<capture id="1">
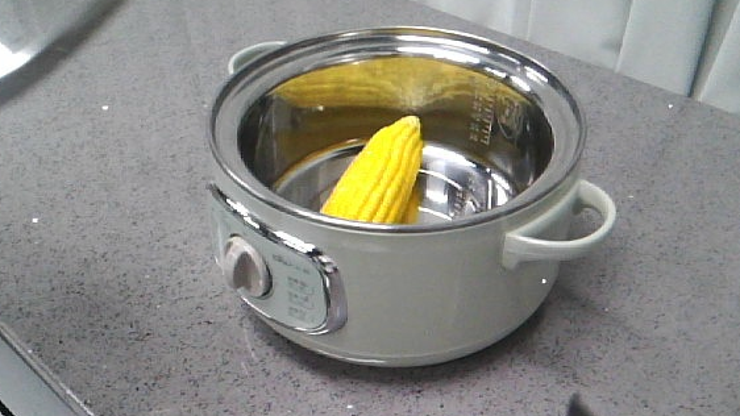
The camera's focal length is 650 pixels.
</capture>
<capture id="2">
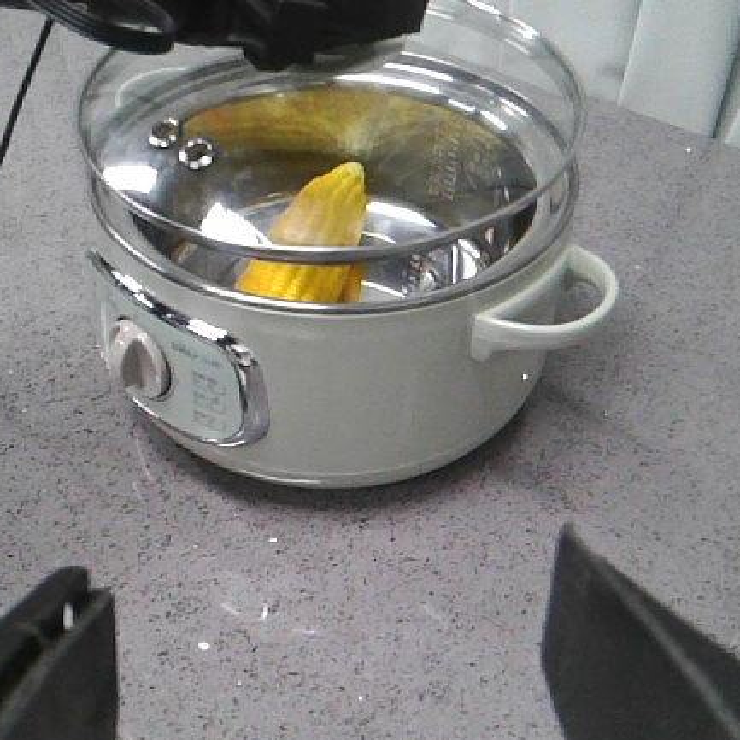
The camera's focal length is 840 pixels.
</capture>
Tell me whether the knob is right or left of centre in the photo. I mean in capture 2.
left
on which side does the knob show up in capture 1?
left
